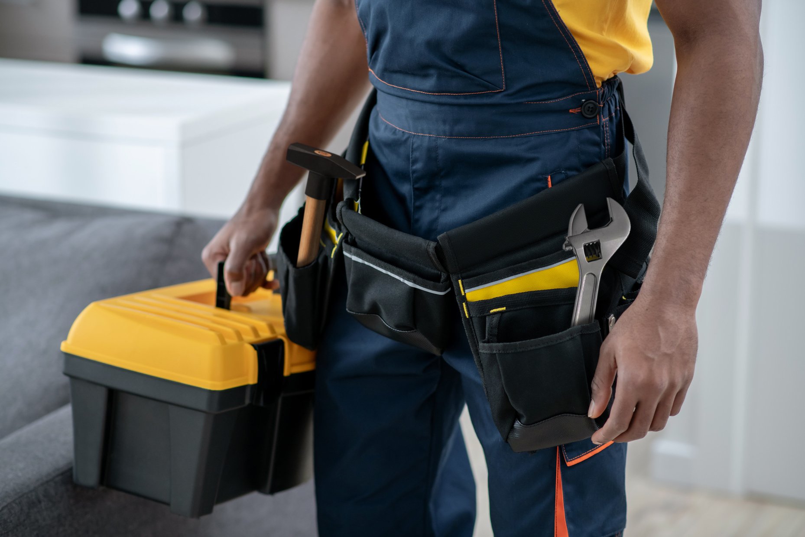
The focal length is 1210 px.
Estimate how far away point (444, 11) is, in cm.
143.5
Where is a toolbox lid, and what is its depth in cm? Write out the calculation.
Pixel: (184, 335)
Endpoints: (71, 330), (312, 352)
Size in pixels = √((312 − 71)² + (352 − 330)²) = 242 px
Physical size ≈ 33.3 cm
Depth = focal length × physical size / size in pixels = 1210 × 33.3 / 242 = 166.5 cm
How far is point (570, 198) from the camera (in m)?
1.420
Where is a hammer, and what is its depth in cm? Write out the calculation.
Pixel: (318, 192)
Endpoints: (306, 264), (322, 150)
Size in pixels = √((322 − 306)² + (264 − 150)²) = 115 px
Physical size ≈ 15.4 cm
Depth = focal length × physical size / size in pixels = 1210 × 15.4 / 115 = 162.0 cm
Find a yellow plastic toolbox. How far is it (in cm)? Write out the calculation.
Pixel: (189, 398)
Endpoints: (66, 371), (310, 422)
Size in pixels = √((310 − 66)² + (422 − 371)²) = 249 px
Physical size ≈ 34.4 cm
Depth = focal length × physical size / size in pixels = 1210 × 34.4 / 249 = 167.2 cm
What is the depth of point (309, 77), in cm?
177.8
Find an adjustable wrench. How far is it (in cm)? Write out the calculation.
Pixel: (594, 254)
Endpoints: (576, 324), (608, 197)
Size in pixels = √((608 − 576)² + (324 − 197)²) = 131 px
Physical size ≈ 15.3 cm
Depth = focal length × physical size / size in pixels = 1210 × 15.3 / 131 = 141.3 cm
